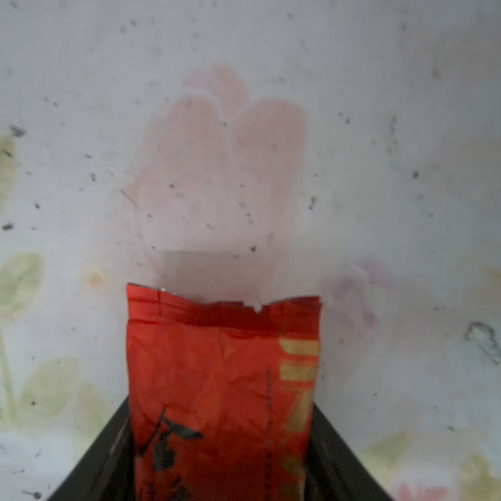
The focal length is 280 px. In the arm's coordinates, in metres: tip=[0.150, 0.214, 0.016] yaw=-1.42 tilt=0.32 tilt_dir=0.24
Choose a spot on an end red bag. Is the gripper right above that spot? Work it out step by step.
End red bag: pixel (221, 362)
Going straight down, the gripper lands at: (215, 404)
Error right in the image ≈ 0.002 m
Error up in the image ≈ 0.026 m
Image right, in the arm's axes = (cos(yaw), sin(yaw)) = (cos(-1.42), sin(-1.42)) = (0.150, -0.989)
Image up, in the arm's axes = (-sin(yaw), cos(yaw)) = (0.989, 0.150)
Move = error right * image right + error up * image up = 0.002 * (0.150, -0.989) + 0.026 * (0.989, 0.150) = (0.026, 0.002) m
Target = tip + move = (0.150, 0.214) + (0.026, 0.002) = (0.176, 0.216) m
Length of the move = sqrt(0.026^2 + 0.002^2) = 0.026 m
Lined up (within 0.02 m)? 0.026 >= 0.02, so no
